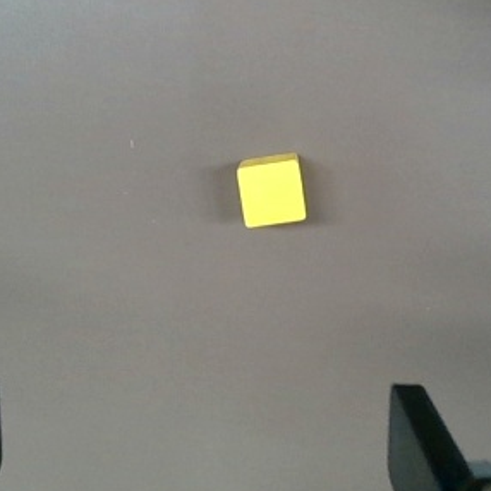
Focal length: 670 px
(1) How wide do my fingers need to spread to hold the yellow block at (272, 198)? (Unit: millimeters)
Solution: Roughly 48 millimetres.
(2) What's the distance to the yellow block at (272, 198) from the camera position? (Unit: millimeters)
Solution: Roughly 532 millimetres.
